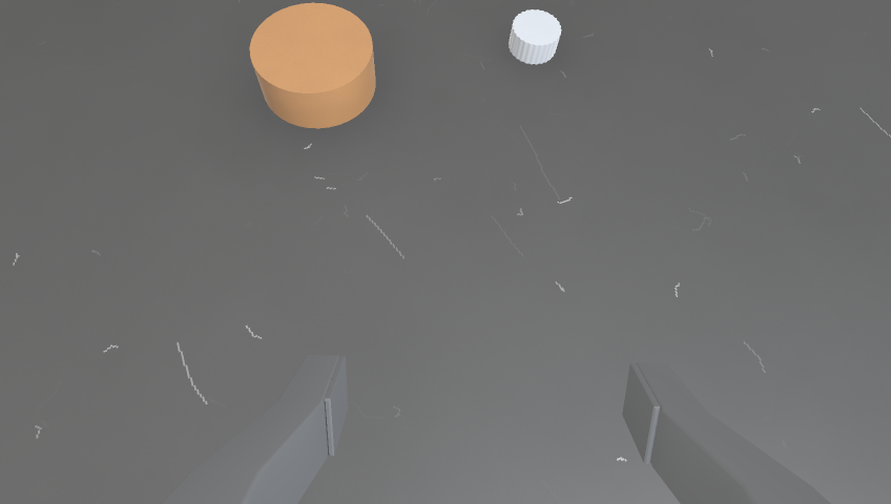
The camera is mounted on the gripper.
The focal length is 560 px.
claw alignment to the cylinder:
6.4cm to the left / 8.2cm up.
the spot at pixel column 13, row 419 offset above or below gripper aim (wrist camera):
2.1cm down.
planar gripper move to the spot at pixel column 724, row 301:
9.1cm to the right / 0.0cm up.
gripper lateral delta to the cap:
2.5cm to the right.
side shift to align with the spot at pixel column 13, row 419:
14.8cm to the left.
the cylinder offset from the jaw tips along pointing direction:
9.4cm.
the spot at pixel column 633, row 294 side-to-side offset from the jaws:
5.7cm to the right.
